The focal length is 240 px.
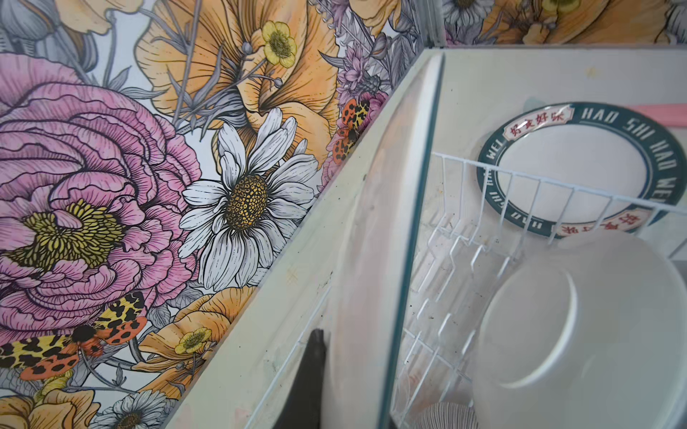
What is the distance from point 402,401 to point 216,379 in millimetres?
359

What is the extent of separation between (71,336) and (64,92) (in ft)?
1.02

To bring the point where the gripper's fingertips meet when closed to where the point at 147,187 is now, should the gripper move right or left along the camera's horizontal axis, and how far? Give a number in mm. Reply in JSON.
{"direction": "left", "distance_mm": 261}

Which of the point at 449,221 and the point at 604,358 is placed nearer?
the point at 604,358

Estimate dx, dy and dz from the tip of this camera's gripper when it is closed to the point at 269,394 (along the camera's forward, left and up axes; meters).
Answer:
(0.310, 0.108, -0.243)

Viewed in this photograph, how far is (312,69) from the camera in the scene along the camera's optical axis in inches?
17.23

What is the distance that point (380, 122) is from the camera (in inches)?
21.61

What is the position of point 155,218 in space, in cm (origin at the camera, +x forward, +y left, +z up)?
(35.8, 26.5, -1.6)

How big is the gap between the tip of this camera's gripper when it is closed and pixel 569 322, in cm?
18.1

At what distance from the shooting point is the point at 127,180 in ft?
1.05

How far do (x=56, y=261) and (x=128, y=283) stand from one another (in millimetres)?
86

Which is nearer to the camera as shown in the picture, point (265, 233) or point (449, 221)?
point (449, 221)

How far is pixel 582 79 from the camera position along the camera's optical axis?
14.77 inches

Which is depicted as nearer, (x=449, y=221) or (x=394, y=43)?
(x=449, y=221)

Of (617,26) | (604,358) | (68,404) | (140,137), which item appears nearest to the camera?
(604,358)

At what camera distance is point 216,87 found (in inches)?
13.71

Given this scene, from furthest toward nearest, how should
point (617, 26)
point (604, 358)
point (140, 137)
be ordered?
point (617, 26) → point (140, 137) → point (604, 358)

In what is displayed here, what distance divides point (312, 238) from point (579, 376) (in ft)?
1.33

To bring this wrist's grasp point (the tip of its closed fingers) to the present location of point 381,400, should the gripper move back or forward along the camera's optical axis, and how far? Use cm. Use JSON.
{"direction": "back", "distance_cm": 3.3}

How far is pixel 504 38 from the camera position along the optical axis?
1.719 ft

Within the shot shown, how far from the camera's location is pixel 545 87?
399 millimetres

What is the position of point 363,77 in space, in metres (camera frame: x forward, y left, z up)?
(0.525, -0.062, 0.263)

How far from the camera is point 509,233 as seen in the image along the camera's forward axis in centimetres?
33.4

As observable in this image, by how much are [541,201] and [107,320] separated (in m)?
0.65

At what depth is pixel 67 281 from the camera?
0.32 metres

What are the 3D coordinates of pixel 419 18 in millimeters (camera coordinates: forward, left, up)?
(571, -202, 416)

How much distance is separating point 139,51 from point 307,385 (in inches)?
14.92
